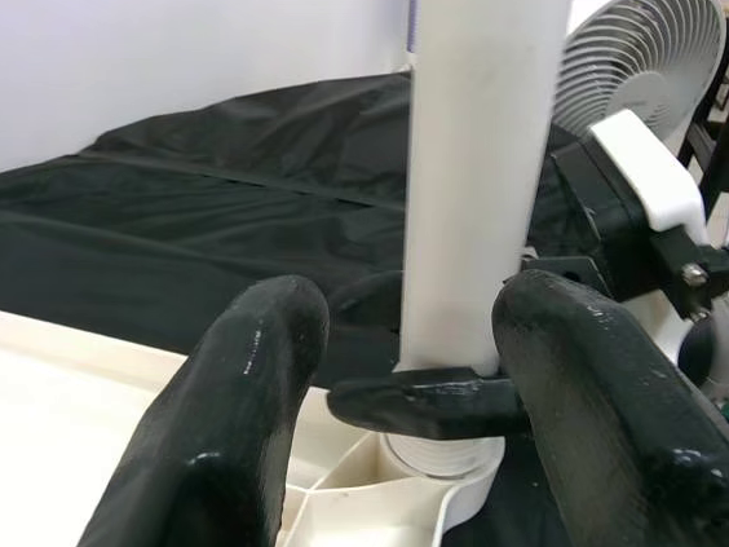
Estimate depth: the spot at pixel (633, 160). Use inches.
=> 6.6 in
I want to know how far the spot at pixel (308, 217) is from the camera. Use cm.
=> 45.1 cm
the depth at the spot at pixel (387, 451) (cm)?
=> 23.2 cm
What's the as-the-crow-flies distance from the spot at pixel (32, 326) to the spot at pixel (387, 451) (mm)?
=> 198 mm
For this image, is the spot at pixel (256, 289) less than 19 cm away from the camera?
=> yes
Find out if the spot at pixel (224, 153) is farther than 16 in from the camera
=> yes
